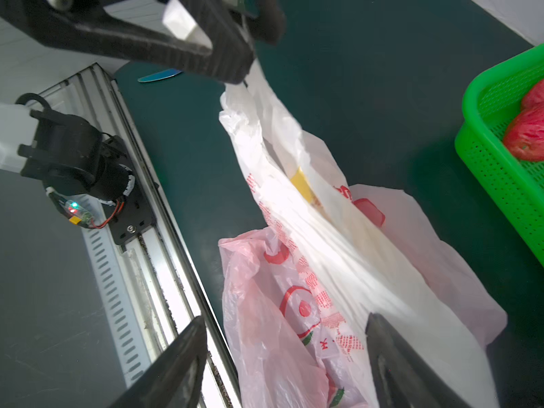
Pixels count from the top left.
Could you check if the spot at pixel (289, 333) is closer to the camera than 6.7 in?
No
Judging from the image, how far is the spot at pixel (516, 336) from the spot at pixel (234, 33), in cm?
It's about 45.2 cm.
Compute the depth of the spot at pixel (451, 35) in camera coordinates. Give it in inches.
Looks like 17.6 in.
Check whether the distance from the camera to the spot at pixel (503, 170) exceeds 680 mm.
No
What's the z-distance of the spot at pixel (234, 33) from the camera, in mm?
101 mm, roughly.
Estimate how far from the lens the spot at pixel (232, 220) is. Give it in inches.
Depth: 15.3 in.
